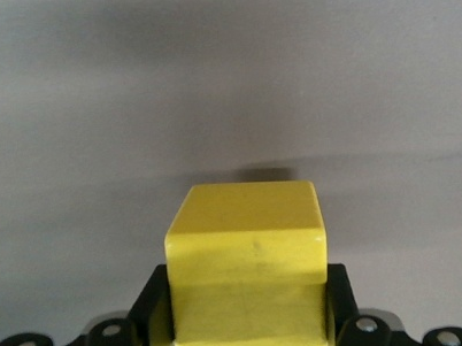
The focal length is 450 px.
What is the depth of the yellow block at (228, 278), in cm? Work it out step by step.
Real size ≈ 4.9 cm
Endpoints: (169, 283), (326, 272)
Size in the image = √((326 − 169)² + (283 − 272)²) = 157 px
Distance = focal length × real size / size in the image = 450 × 4.9 / 157 = 14.0 cm
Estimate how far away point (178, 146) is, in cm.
19.6
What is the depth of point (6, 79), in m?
0.184
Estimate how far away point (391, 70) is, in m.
0.186
